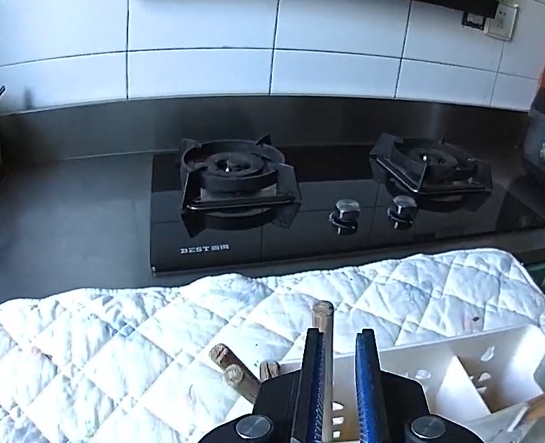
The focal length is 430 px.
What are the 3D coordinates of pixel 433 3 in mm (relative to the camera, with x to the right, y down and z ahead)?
(361, -520, 874)

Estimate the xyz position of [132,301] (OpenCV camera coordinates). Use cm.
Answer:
(-16.7, 9.1, 48.6)

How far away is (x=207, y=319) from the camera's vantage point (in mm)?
470

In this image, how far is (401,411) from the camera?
3.31 inches

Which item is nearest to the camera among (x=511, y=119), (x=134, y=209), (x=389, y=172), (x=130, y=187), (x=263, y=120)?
(x=134, y=209)

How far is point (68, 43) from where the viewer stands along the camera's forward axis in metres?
0.816

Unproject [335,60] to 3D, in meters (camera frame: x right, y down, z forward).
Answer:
(0.141, -0.386, 0.979)

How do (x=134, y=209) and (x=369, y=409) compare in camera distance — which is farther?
(x=134, y=209)

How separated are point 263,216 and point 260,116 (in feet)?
1.162

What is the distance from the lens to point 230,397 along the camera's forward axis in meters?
0.380

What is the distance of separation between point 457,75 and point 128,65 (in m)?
0.841

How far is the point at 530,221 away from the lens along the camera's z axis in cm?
75.7

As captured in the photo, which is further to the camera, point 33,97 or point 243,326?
point 33,97

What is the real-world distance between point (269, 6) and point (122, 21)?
325 millimetres

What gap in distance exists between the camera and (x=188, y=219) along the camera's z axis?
69.6 cm

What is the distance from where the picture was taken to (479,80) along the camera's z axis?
108.1 cm

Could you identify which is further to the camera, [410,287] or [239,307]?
[410,287]

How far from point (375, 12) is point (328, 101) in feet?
0.811

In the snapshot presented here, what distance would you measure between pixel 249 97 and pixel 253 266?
0.495 m

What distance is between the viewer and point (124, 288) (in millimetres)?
546

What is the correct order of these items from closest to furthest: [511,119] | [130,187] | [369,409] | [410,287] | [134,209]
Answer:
[369,409] < [410,287] < [134,209] < [130,187] < [511,119]

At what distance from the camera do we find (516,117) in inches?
45.07

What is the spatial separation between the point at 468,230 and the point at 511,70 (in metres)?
0.685
